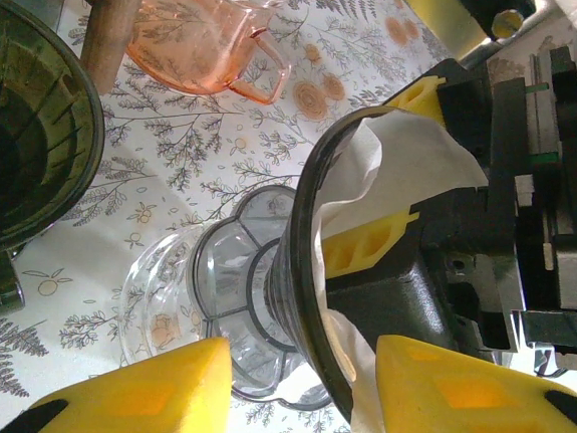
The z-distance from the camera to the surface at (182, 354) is 8.2cm.
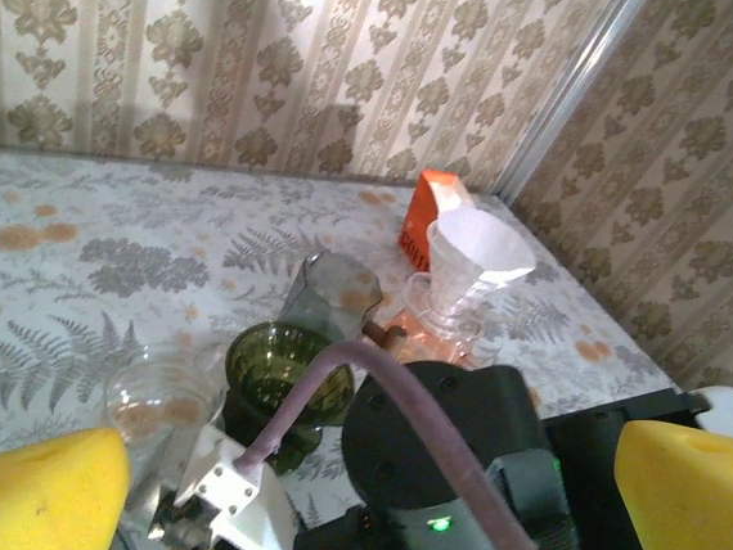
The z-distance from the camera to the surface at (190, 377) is 45.3cm.
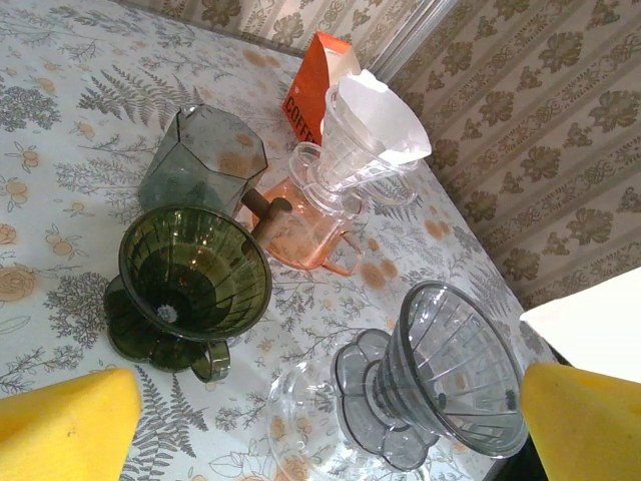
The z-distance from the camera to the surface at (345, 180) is 36.9cm.
